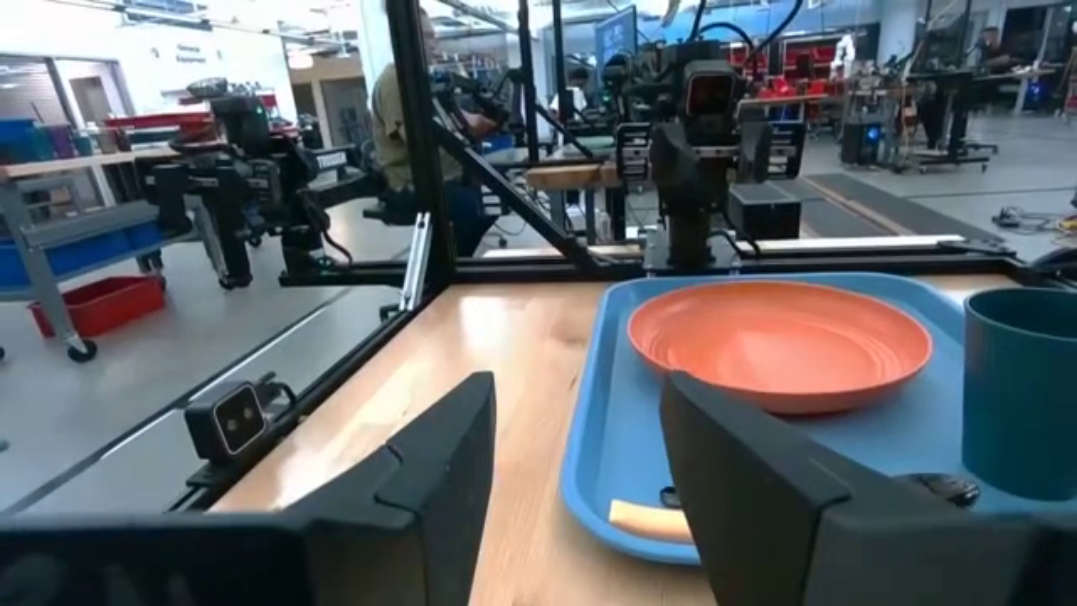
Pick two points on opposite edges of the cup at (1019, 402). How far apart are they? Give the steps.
True size ≈ 12.3 cm
Edges: (1019, 288), (1019, 495)
Apparent size = 495 - 288 = 207 px
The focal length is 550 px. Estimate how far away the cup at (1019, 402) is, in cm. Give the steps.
Depth = focal length * true size / apparent size = 550 * 12.3 / 207 = 32.7 cm
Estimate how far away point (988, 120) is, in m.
5.104
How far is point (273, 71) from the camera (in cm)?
455.3
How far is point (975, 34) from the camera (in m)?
4.573
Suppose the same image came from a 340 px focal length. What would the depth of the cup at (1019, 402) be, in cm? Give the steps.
Depth = focal length * true size / apparent size = 340 * 12.3 / 207 = 20.2 cm
